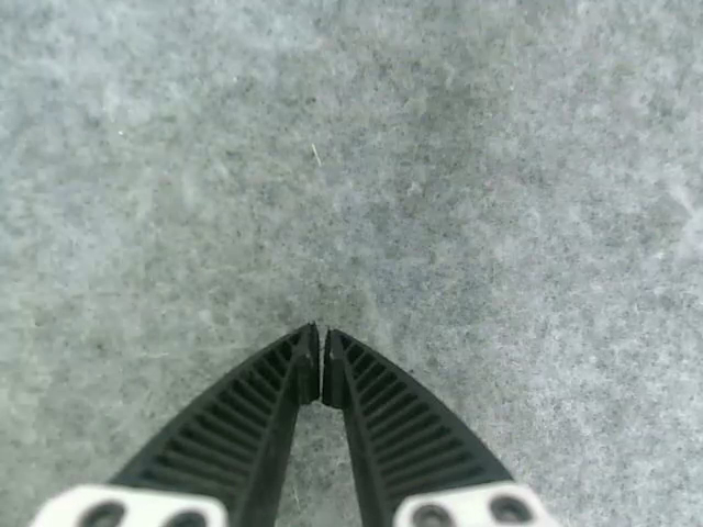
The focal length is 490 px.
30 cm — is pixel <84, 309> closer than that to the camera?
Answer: yes
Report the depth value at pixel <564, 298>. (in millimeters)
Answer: Around 146 mm.
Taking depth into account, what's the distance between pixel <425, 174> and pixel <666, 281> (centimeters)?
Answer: 8.3 cm
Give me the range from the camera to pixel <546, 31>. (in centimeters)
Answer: It's 14.8 cm away.
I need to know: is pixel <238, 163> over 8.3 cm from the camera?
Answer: yes
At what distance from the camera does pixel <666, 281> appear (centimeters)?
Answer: Depth: 15.3 cm.
